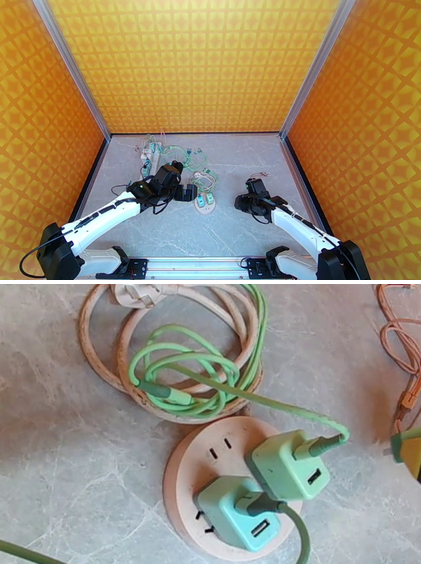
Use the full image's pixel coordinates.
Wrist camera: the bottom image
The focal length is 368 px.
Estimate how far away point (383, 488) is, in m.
0.339
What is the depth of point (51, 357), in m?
0.237
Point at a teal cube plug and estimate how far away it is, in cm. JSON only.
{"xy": [237, 515], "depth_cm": 22.1}
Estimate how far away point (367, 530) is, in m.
0.323
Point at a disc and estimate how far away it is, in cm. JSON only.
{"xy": [200, 458], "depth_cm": 25.4}
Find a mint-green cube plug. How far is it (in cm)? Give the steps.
Location: (287, 464)
Edges: (268, 438), (309, 499)
Size in the image = √((309 − 268)² + (499 − 438)²) = 73 px
Actual size ≈ 4.5 cm
Depth = focal length × actual size / size in the image = 368 × 4.5 / 73 = 22.7 cm
